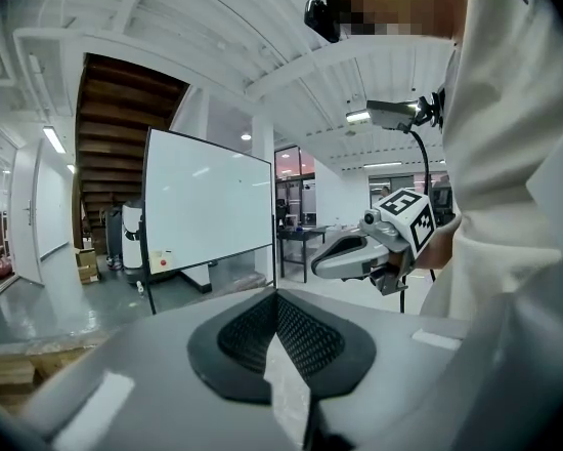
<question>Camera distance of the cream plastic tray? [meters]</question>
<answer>This photo doesn't show any cream plastic tray.</answer>
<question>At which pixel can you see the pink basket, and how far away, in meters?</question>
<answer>I don't see a pink basket.</answer>
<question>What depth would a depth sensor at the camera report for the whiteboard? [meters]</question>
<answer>It's about 1.05 metres away.</answer>
